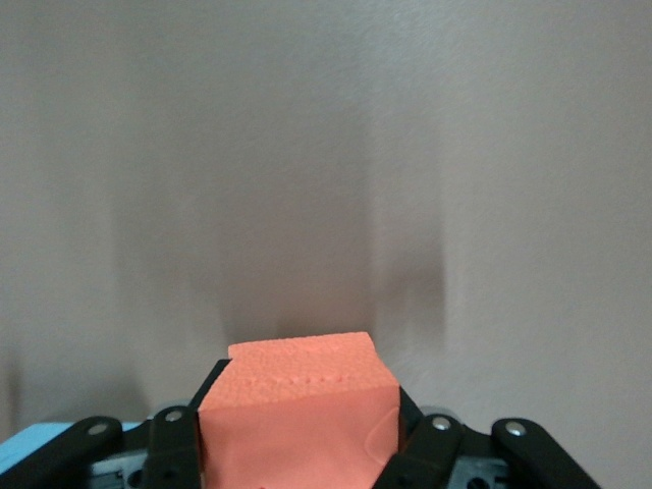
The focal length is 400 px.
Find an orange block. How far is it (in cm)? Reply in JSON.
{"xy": [300, 413], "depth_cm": 11.6}
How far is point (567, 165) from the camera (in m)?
0.169
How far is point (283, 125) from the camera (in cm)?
17.4
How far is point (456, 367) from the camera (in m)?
0.176
